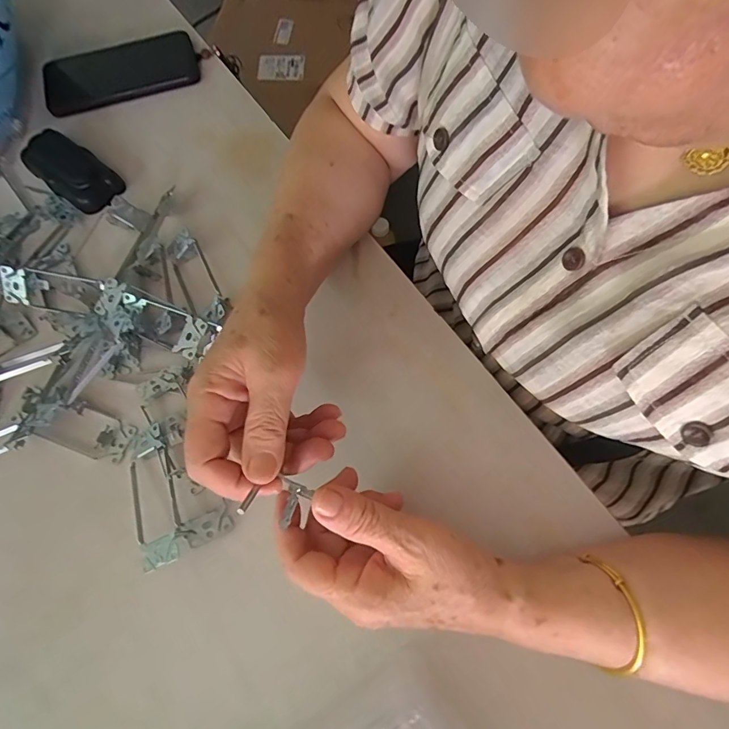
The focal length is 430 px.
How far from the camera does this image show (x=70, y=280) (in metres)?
0.383

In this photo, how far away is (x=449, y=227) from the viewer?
288 millimetres

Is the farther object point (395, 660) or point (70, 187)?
point (70, 187)

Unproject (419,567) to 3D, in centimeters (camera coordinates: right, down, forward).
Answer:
(3.1, 11.3, 24.1)

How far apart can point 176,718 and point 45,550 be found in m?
0.161

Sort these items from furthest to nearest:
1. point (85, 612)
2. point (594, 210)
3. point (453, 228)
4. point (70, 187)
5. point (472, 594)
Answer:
1. point (70, 187)
2. point (85, 612)
3. point (453, 228)
4. point (472, 594)
5. point (594, 210)

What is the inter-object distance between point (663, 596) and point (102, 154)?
2.005 ft

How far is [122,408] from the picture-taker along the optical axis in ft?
1.211

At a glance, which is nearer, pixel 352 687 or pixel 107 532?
pixel 352 687

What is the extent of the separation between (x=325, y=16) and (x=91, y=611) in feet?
3.883

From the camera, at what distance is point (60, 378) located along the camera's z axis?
1.218 feet

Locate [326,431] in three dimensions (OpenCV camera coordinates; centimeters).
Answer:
(-2.6, 4.5, 29.2)

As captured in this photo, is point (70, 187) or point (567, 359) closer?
point (567, 359)

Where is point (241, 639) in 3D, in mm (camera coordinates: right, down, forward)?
(-90, 201, 316)

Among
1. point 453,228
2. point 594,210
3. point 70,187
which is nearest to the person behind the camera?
point 594,210

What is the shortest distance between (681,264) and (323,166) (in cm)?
26.4

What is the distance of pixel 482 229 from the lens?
0.274 meters

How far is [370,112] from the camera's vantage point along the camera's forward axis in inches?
14.01

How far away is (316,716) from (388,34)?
460mm

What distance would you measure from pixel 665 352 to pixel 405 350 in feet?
0.663

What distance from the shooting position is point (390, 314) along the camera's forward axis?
0.387 metres

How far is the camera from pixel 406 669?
0.304 meters

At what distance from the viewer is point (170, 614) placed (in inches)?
12.65
